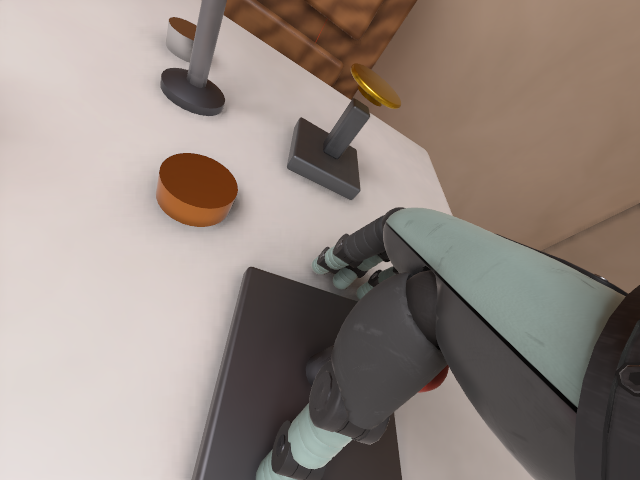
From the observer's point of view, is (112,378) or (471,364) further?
(112,378)

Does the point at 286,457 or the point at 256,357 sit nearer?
the point at 286,457

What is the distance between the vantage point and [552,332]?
0.045 metres

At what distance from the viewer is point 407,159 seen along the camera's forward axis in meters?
0.458

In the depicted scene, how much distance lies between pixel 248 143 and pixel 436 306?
9.39 inches

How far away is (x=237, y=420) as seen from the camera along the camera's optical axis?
4.83 inches

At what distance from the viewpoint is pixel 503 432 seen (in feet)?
0.163

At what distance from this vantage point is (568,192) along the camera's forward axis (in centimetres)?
135.4

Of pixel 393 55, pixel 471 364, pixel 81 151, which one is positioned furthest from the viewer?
pixel 393 55

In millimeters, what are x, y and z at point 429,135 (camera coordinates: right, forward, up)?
(465, 1148, 444)

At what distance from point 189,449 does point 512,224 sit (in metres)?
1.840

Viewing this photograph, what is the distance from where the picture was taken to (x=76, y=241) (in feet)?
0.456

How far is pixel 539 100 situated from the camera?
1.026 m

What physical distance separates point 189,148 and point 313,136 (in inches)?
5.14

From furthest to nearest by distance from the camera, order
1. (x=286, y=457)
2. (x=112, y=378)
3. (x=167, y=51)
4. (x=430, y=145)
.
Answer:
(x=430, y=145) → (x=167, y=51) → (x=112, y=378) → (x=286, y=457)

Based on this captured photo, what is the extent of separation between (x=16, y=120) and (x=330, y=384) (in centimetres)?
22.4

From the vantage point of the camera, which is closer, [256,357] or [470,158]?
[256,357]

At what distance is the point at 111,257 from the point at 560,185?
1768 millimetres

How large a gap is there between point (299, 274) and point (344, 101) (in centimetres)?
36.4

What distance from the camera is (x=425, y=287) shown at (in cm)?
7.3

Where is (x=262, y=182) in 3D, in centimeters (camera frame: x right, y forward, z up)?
(-5.0, 23.7, 5.0)

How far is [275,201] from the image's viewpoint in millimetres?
232

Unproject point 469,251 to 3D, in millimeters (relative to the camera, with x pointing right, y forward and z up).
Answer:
(38, 69, -3)
